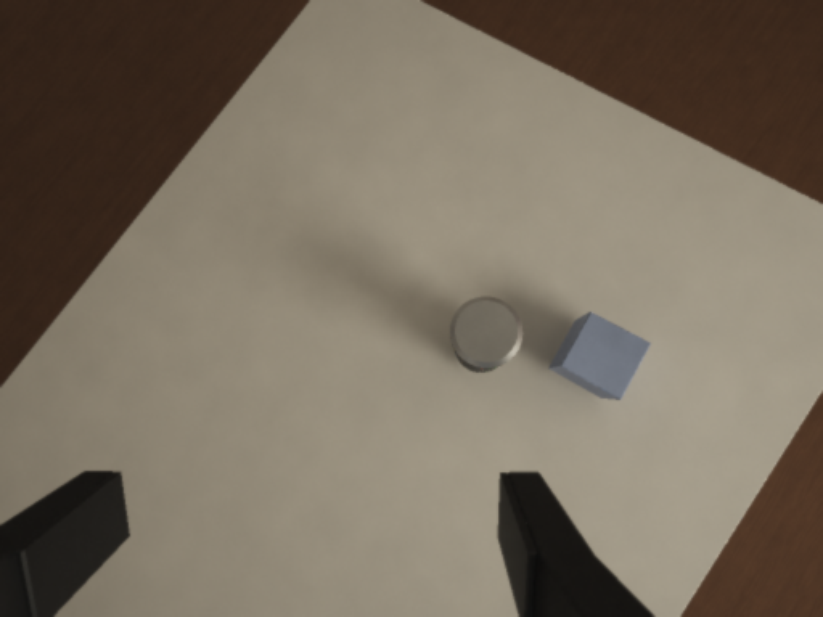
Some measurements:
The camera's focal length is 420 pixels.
point (200, 508) or the cube at (600, 355) nearest fingertips: The cube at (600, 355)
end effector tip to the can at (486, 333) distance: 22.9 cm
fingertip-to-point (294, 216) lateral offset: 12.1 cm left
